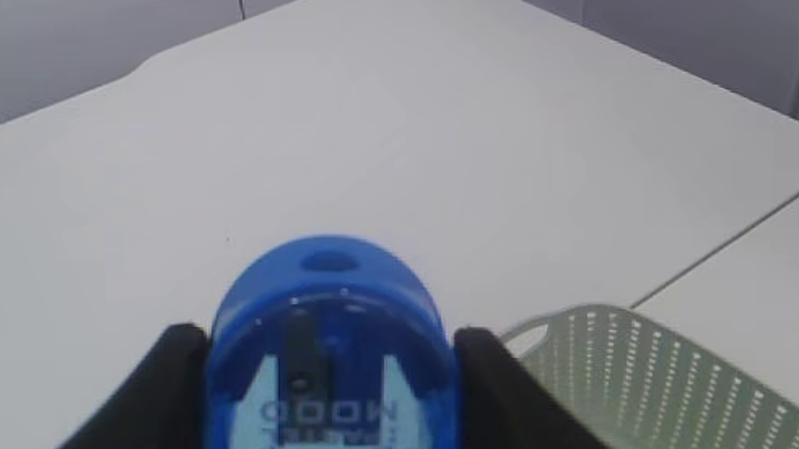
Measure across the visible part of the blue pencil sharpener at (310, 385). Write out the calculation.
Actual size ≈ 3.4 cm
Endpoints: (205, 385), (456, 385)
Size in pixels = 456 - 205 = 251 px
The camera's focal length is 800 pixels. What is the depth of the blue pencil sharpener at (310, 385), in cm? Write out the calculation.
Distance from the camera = focal length * actual size / size in pixels = 800 * 3.4 / 251 = 10.8 cm
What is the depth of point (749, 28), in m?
0.792
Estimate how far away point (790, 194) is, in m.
0.634
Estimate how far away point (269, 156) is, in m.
0.759
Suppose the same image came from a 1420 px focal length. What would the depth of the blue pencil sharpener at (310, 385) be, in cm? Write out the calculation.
Distance from the camera = focal length * actual size / size in pixels = 1420 * 3.4 / 251 = 19.2 cm
